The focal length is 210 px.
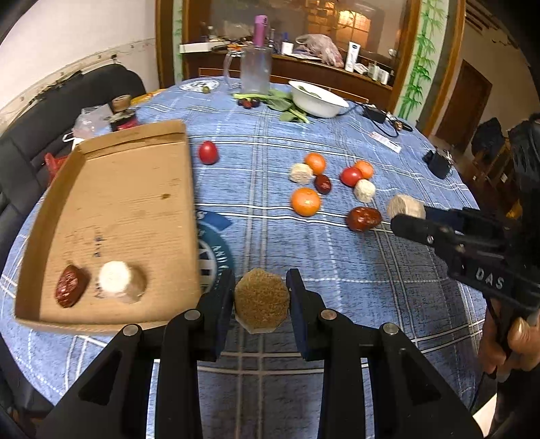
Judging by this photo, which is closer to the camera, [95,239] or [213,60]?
[95,239]

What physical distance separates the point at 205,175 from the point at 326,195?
16.3cm

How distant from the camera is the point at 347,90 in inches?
32.98

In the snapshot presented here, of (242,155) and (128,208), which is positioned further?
(242,155)

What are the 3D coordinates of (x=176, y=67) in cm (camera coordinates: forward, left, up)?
(113.2, 67.1, 112.6)

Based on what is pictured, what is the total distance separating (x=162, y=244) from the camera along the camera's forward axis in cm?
18.6

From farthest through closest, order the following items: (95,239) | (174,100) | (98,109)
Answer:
(98,109) > (174,100) > (95,239)

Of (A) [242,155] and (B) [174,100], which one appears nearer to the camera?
(A) [242,155]

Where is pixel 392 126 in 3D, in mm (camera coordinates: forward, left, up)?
(531, -389, 292)

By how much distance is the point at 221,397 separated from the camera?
4.30 inches

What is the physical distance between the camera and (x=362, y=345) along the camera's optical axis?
0.06 metres

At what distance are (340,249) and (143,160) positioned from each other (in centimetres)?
29.6

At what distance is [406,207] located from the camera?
0.14 m

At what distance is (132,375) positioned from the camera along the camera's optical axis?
42 millimetres

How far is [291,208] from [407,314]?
0.18 metres

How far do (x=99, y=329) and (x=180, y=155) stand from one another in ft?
0.86

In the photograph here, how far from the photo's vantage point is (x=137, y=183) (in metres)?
0.23

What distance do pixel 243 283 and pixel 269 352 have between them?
81mm

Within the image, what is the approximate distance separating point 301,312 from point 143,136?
344mm

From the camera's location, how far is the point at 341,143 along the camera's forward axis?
1.209ft

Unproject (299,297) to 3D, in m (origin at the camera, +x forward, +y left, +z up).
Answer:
(0.092, -0.014, -0.036)

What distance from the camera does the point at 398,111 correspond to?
920 millimetres

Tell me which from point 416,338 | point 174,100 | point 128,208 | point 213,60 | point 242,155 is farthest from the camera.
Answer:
point 213,60
